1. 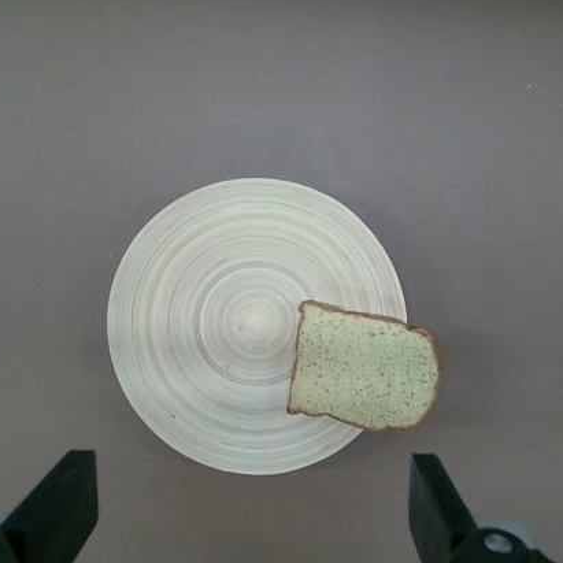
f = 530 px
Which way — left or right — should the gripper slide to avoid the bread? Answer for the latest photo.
Left.
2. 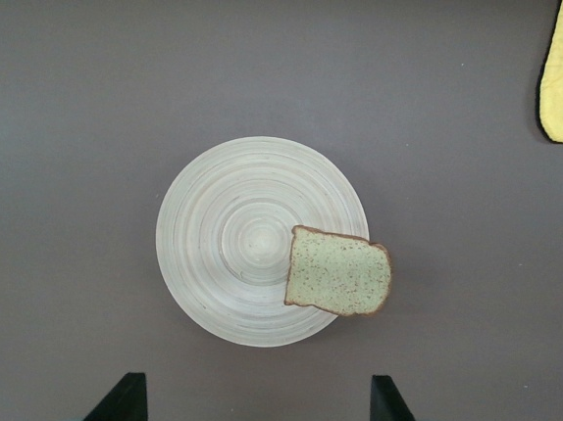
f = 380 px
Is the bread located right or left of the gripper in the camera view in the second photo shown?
Right.
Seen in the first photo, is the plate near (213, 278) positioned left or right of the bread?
Left.
